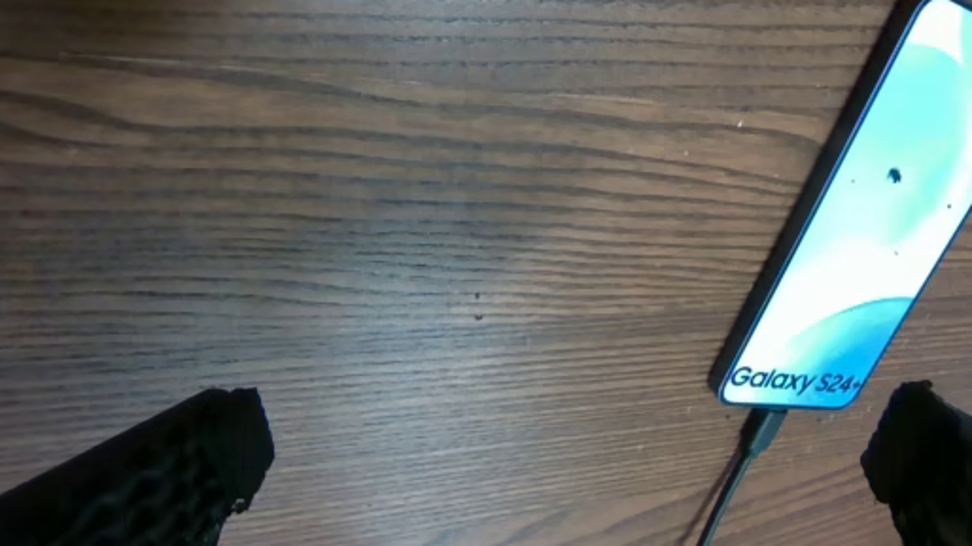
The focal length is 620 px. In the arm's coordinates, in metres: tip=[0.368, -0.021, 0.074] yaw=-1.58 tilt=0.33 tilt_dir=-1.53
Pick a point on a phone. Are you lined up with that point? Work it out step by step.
Phone: at (955, 74)
Where the gripper would land: (440, 208)
Gap right in the picture: about 0.168 m
Gap up in the picture: about 0.027 m
Picture right, in the arm's axes = (cos(yaw), sin(yaw)) = (cos(-1.58), sin(-1.58)) = (-0.009, -1.000)
Picture up, in the arm's axes = (-sin(yaw), cos(yaw)) = (1.000, -0.009)
Move = gap right * picture right + gap up * picture up = 0.168 * (-0.009, -1.000) + 0.027 * (1.000, -0.009) = (0.025, -0.168) m
Target = tip + move = (0.368, -0.021) + (0.025, -0.168) = (0.393, -0.189) m
Distance to move = sqrt(0.025^2 + (-0.168)^2) = 0.170 m
Lined up (within 0.02 m)? 0.170 >= 0.02, so no
